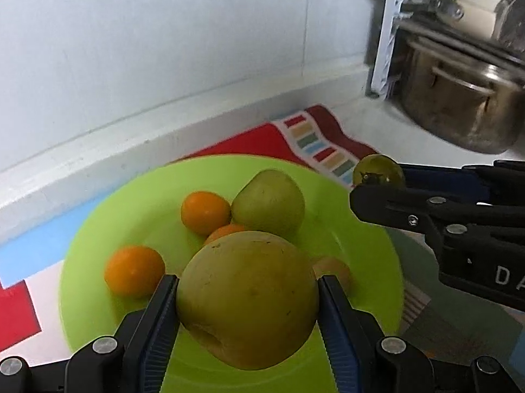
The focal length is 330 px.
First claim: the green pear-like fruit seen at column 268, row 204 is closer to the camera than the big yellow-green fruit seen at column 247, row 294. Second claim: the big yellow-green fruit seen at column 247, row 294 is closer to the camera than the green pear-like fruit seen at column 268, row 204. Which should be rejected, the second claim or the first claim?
the first claim
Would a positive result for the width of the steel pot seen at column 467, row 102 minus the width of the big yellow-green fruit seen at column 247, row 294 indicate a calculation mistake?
no
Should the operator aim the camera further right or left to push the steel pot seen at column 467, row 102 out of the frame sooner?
left
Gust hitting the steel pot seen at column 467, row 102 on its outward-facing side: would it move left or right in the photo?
left
